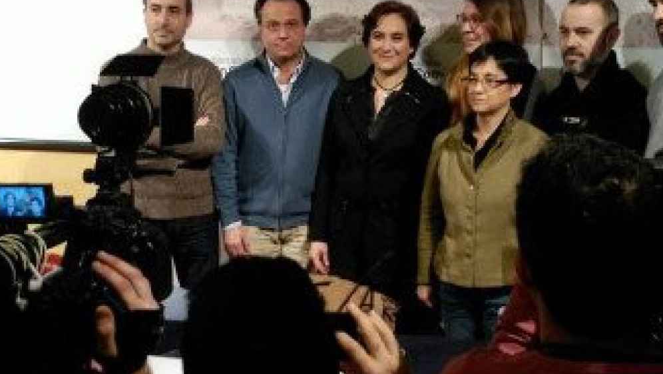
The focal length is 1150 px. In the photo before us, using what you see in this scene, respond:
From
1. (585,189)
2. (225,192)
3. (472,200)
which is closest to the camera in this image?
(585,189)

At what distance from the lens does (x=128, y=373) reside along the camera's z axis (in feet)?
4.66

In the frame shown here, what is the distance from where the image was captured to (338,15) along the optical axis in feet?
13.7

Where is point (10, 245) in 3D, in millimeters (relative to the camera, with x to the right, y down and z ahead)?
(-496, 90, 1764)

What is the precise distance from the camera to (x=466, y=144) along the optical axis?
3.28 meters

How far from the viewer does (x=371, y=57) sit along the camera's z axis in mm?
3809

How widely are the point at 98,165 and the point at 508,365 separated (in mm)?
1169

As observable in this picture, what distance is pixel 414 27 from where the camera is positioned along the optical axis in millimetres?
3598

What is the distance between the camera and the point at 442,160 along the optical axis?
3.32 m

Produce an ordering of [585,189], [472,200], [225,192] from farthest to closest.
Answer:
[225,192]
[472,200]
[585,189]

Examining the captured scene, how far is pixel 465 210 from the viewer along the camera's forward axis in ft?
10.6

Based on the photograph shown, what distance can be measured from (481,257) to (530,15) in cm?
102

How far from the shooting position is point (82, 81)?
4502 millimetres

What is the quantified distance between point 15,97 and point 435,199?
2.02 meters

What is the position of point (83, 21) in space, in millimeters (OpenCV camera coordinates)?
(-968, -647, 4449)

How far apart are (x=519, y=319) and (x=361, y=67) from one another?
2575mm

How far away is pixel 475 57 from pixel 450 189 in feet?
1.25

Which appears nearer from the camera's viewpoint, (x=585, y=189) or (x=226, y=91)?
(x=585, y=189)

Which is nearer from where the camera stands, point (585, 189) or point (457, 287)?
point (585, 189)

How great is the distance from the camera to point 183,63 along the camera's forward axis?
3860mm

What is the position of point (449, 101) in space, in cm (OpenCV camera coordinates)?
(36, -26, 351)

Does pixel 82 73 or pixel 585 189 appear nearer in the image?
pixel 585 189

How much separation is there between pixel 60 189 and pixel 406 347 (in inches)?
90.0
